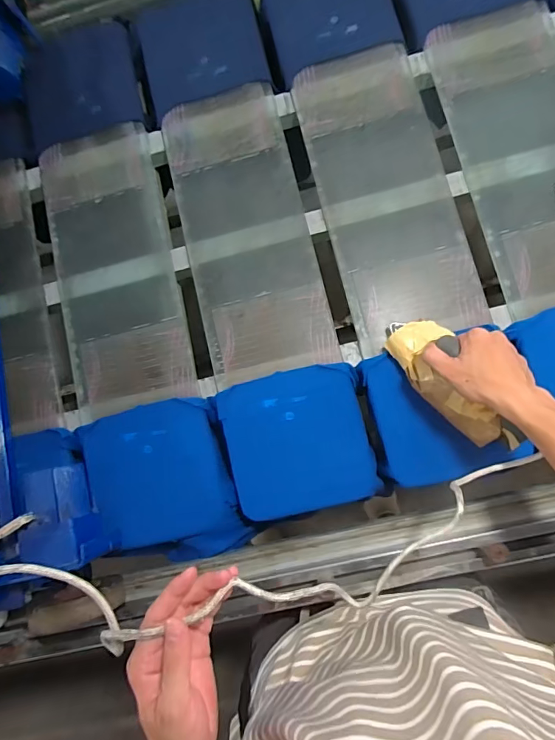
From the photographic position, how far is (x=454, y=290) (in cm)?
66.2

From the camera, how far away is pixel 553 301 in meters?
0.649

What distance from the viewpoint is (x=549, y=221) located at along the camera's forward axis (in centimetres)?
66.0

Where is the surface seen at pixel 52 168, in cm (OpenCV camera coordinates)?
(-39.7, -35.6, 76.8)

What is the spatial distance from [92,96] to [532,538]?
1.012 m

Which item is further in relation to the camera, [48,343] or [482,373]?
[48,343]

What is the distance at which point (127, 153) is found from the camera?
753 mm

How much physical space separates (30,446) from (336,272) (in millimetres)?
557

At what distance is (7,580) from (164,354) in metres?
0.361

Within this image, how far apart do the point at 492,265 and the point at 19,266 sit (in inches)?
30.57

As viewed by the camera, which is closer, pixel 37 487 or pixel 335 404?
pixel 37 487

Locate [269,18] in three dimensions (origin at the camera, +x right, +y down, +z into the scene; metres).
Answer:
(-0.015, -0.606, 0.751)

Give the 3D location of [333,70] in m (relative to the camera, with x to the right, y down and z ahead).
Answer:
(0.095, -0.506, 0.736)

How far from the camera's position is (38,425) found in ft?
2.308

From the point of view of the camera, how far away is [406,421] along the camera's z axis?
25.30 inches

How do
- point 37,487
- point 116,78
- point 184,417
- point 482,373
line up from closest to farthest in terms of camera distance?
point 482,373 < point 37,487 < point 184,417 < point 116,78

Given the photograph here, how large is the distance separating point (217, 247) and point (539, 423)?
1.681 ft

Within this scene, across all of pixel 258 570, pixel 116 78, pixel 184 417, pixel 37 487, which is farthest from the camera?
pixel 116 78

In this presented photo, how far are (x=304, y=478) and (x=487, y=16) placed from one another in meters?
0.807

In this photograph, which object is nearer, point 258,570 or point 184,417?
point 258,570

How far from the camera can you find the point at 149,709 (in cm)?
32.5

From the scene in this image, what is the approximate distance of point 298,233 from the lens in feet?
2.299

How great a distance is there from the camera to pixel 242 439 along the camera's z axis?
66.4 centimetres
